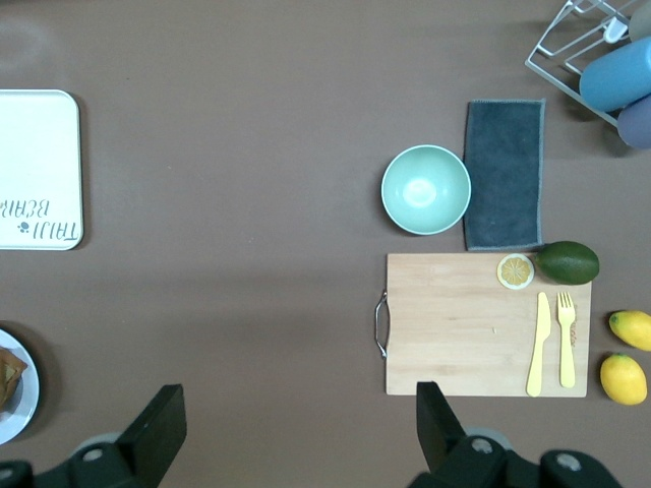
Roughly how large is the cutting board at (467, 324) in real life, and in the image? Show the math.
True size ≈ 32.5 cm
Edges: (388, 323), (589, 326)
Size in the image = √((589 - 388)² + (326 - 323)²) = 201 px
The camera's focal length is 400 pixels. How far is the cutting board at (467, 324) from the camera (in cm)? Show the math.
Depth = focal length · true size / size in the image = 400 · 32.5 / 201 = 64.7 cm
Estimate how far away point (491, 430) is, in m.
0.657
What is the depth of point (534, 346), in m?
0.636
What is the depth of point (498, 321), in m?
0.637
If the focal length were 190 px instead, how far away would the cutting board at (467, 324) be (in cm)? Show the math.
Depth = focal length · true size / size in the image = 190 · 32.5 / 201 = 30.7 cm
